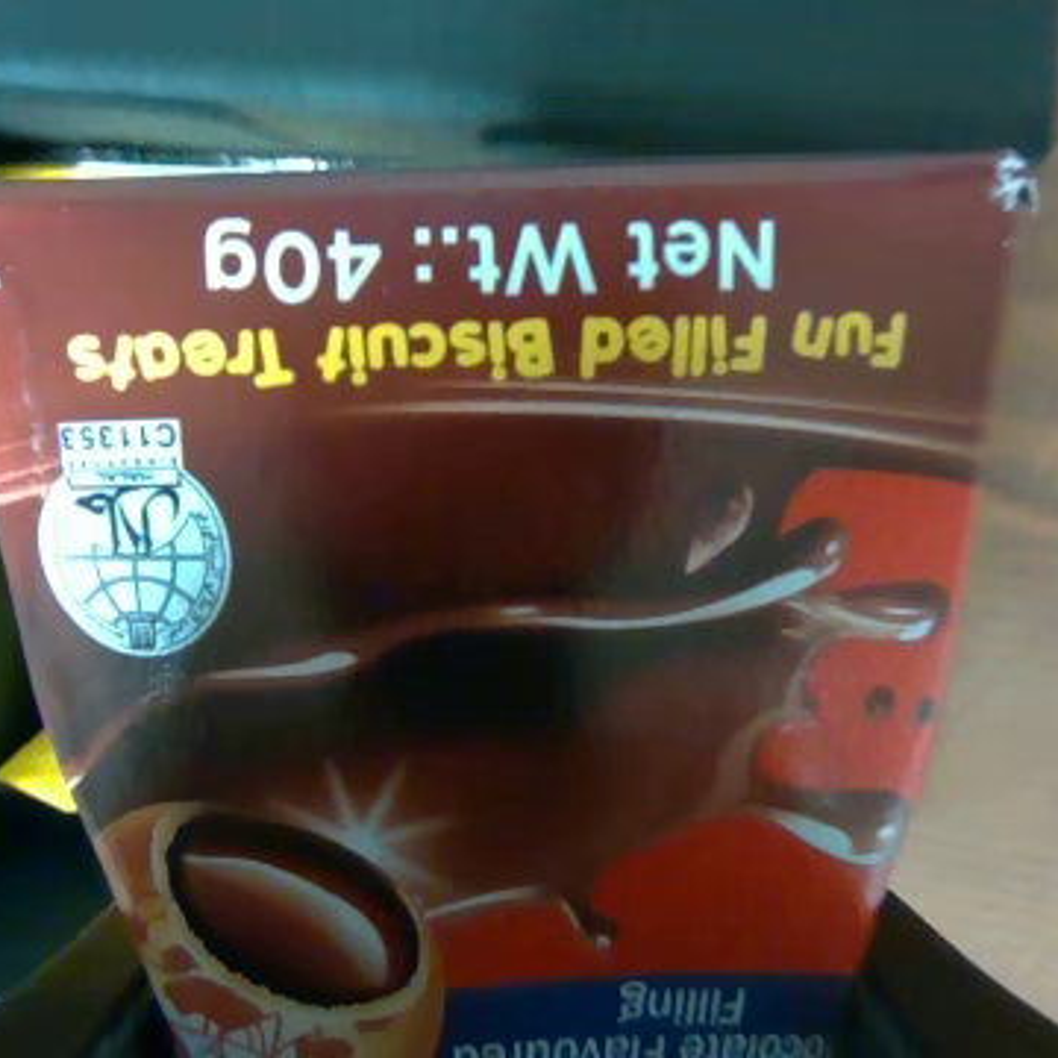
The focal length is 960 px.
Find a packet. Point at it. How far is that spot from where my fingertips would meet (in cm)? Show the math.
Where the fingertips would meet: at (489, 875), depth ≈ 9.5 cm
Packet: at (483, 451), depth ≈ 5.2 cm
Ahead = object depth − fingertip depth = 5.2 − 9.5 = -4.3 cm
Right of the fingertips ≈ 0.0 cm
Down from the fingertips ≈ -3.9 cm
Straight-line distance = √(ahead² + right² + down²) = √((-4.3)² + 0.0² + (-3.9)²) = 5.8 cm
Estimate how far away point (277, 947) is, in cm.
6.0
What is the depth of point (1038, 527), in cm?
21.6
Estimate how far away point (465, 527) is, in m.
0.053
